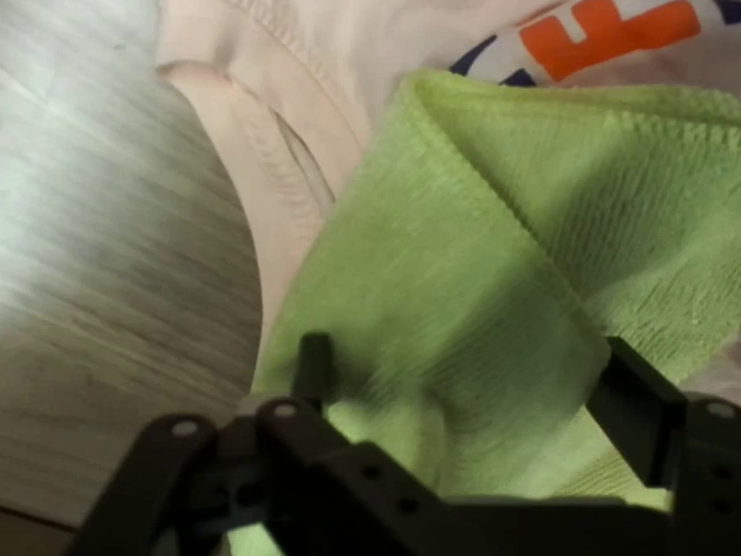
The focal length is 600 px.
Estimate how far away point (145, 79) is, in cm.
18.2
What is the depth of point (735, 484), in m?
0.091
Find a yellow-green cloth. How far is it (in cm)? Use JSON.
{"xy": [561, 218], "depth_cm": 13.7}
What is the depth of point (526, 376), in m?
0.151
